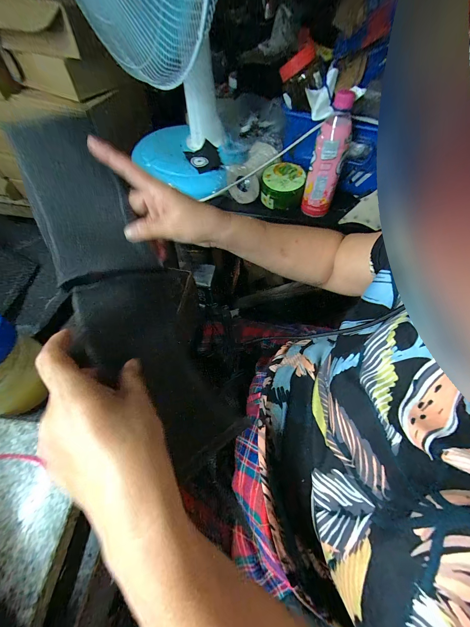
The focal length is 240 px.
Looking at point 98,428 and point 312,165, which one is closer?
point 98,428

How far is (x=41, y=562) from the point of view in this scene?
0.184 metres

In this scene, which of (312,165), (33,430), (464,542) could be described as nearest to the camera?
(464,542)

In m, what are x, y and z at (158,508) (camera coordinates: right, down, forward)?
(-0.043, 0.110, 0.138)

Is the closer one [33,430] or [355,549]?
[355,549]

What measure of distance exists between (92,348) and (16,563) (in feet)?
0.542

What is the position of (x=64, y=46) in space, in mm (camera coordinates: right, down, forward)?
(-389, -606, 556)

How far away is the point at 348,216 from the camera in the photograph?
0.528 metres

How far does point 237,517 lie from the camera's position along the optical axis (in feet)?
1.082

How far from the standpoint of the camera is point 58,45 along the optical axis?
0.555 metres

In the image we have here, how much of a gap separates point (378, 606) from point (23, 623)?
0.236 metres

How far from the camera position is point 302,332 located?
0.474 meters

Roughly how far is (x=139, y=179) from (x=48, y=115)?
0.719 meters

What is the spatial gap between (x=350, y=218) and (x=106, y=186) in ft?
1.548

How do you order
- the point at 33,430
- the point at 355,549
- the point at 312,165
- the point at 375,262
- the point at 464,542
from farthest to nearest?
the point at 312,165
the point at 375,262
the point at 33,430
the point at 355,549
the point at 464,542

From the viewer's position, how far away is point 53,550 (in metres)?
0.187

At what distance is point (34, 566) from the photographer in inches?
7.19

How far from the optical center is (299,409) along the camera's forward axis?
10.59 inches

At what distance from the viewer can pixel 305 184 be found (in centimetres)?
51.7

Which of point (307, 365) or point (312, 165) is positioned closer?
point (307, 365)

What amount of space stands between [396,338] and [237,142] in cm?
62.6

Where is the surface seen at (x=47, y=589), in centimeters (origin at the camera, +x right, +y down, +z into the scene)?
(-14.0, 20.6, 18.3)

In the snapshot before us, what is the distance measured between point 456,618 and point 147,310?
11.64 inches
